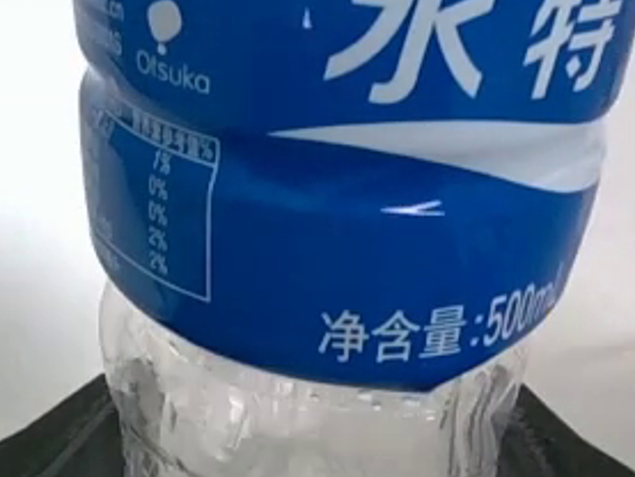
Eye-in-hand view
[request] the spot at pixel (28, 79) or the blue-labelled plastic bottle @ (363, 69) nearer to camera
Use a full sentence.
[reply] Of the blue-labelled plastic bottle @ (363, 69) and the spot at pixel (28, 79), the one nearer the lens is the blue-labelled plastic bottle @ (363, 69).
[request] Tell me the distance from the viewpoint to the spot at pixel (342, 322). Use a full sentence.
[reply] The spot at pixel (342, 322) appears at a camera distance of 9.5 centimetres.
[request] The spot at pixel (342, 322) and the blue-labelled plastic bottle @ (363, 69): distance? Use a full sentence.
[reply] The spot at pixel (342, 322) and the blue-labelled plastic bottle @ (363, 69) are 2.7 centimetres apart.
[request] Tell me the distance from the viewpoint to the spot at pixel (296, 92). Use a full sentence.
[reply] The range from the camera to the spot at pixel (296, 92) is 8.6 centimetres.
